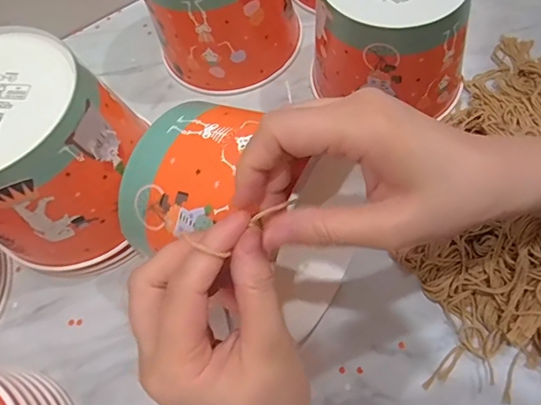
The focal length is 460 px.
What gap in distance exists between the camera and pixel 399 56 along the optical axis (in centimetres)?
35.6

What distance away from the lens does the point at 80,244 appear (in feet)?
1.313

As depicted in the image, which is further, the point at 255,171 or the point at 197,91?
the point at 197,91

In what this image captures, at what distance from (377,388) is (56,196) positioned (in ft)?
0.908

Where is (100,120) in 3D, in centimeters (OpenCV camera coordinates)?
(-12.2, -6.3, 35.2)

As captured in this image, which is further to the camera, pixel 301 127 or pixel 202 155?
pixel 202 155

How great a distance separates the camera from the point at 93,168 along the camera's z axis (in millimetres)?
355

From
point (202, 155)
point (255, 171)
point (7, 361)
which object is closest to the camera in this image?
point (255, 171)

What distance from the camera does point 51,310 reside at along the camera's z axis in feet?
1.442

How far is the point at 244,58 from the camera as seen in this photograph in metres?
0.460

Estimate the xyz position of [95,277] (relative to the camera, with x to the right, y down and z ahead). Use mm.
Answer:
(-152, 64, 446)

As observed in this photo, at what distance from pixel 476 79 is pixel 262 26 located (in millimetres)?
230

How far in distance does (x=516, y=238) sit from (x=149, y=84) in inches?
15.79

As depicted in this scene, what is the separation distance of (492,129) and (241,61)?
0.251 metres

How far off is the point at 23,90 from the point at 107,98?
5.4cm

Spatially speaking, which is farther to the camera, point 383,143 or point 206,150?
point 206,150

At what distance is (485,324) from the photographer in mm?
362

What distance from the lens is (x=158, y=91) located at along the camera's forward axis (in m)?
0.514

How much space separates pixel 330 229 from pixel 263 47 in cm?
29.9

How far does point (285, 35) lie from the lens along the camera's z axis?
0.482 meters

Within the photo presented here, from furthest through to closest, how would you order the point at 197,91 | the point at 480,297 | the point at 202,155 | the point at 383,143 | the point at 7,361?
the point at 197,91
the point at 7,361
the point at 480,297
the point at 202,155
the point at 383,143

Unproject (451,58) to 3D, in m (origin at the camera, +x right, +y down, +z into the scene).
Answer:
(0.159, -0.126, 0.374)

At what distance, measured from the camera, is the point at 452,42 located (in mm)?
355
